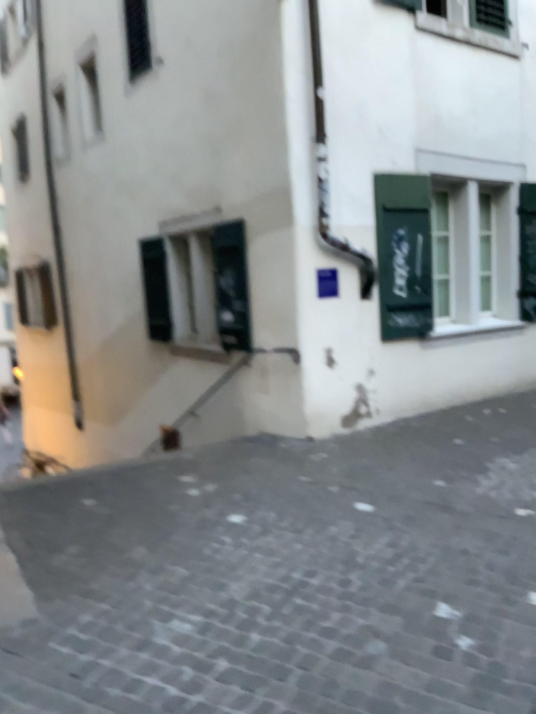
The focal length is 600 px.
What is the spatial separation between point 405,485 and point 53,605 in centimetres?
246

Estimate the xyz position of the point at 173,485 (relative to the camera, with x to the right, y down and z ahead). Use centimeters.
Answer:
(-71, 103, 453)

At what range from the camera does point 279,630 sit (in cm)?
248

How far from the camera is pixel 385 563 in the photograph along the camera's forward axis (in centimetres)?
306

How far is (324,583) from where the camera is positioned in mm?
2873

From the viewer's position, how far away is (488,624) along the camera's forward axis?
2512mm

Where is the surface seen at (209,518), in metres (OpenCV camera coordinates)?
(-0.36, 1.07, 3.77)

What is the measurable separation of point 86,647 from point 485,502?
2.63m

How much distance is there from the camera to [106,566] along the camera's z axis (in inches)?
125

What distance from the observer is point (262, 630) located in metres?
2.49

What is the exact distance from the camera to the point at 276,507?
390 centimetres

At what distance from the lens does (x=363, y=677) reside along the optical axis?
2166 mm

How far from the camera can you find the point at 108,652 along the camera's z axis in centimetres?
237

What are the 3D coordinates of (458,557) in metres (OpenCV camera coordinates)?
(0.99, 1.09, 3.12)
